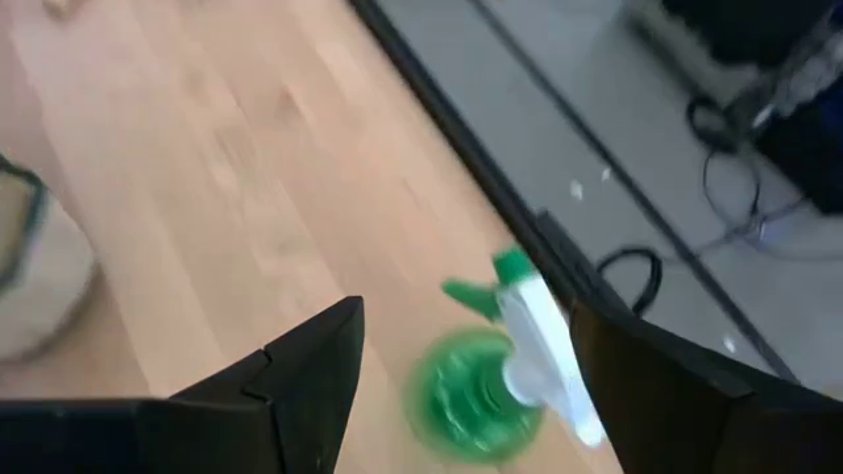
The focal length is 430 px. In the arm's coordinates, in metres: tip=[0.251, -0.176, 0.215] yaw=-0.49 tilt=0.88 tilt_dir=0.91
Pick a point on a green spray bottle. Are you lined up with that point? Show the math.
Green spray bottle: at (507, 369)
Where the gripper would land if it went straight down: (376, 413)
Gap right in the image ≈ 0.057 m
Gap up in the image ≈ 0.011 m
Image right, in the arm's axes = (cos(yaw), sin(yaw)) = (cos(-0.49), sin(-0.49)) = (0.882, -0.471)
Image up, in the arm's axes = (-sin(yaw), cos(yaw)) = (0.471, 0.882)
Move = gap right * image right + gap up * image up = 0.057 * (0.882, -0.471) + 0.011 * (0.471, 0.882) = (0.055, -0.017) m
Target = tip + move = (0.251, -0.176) + (0.055, -0.017) = (0.306, -0.193) m
Length of the move = sqrt(0.055^2 + (-0.017)^2) = 0.058 m
Lined up (within 0.02 m)? 0.058 >= 0.02, so no
